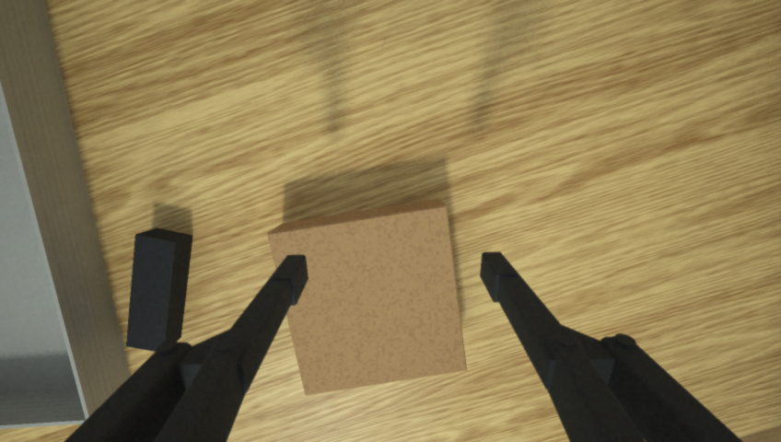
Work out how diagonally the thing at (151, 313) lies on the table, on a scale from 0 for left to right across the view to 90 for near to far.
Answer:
Approx. 77°
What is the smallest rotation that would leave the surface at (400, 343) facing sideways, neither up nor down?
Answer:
Approx. 90°
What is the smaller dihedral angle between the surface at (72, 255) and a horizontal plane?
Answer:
Approx. 90°
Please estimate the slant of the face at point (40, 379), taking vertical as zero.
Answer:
Approx. 90°
